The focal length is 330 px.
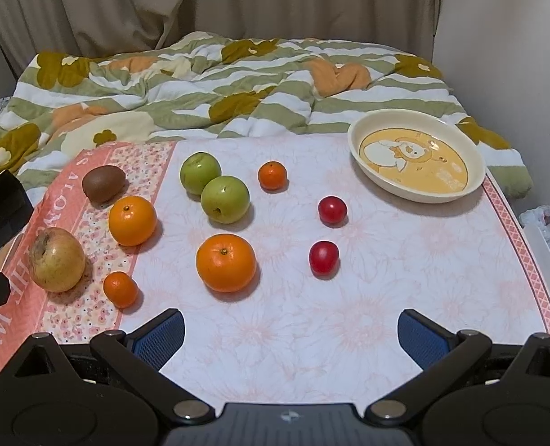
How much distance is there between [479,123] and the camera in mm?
1023

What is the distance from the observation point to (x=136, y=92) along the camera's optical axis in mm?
979

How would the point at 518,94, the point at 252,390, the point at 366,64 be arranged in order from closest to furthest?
the point at 252,390 < the point at 518,94 < the point at 366,64

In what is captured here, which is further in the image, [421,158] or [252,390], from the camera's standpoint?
[421,158]

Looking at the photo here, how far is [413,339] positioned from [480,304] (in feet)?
0.809

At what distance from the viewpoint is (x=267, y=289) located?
1.068 ft

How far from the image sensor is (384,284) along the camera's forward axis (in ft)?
1.058

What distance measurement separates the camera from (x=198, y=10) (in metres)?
1.250

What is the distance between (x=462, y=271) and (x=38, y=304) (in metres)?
0.487

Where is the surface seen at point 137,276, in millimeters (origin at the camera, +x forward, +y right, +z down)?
(341, -149, 58)

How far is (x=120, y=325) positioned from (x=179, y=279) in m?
0.080

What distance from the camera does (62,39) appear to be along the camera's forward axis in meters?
1.184

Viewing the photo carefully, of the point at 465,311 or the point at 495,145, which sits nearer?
the point at 465,311

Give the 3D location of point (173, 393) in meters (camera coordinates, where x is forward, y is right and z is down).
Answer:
(0.063, -0.022, 0.036)

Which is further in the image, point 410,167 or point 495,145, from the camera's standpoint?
point 495,145

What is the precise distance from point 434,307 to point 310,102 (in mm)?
734

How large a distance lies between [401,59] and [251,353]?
1.199 meters

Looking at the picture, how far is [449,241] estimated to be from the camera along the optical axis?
0.351 metres

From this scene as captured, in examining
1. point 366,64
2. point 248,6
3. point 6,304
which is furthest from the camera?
point 248,6

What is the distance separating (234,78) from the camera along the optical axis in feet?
3.334

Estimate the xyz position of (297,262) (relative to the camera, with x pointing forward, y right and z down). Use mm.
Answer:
(345, 23, 41)

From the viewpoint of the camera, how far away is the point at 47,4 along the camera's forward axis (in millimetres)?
1029

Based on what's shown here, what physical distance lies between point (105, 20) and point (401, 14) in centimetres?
134.4
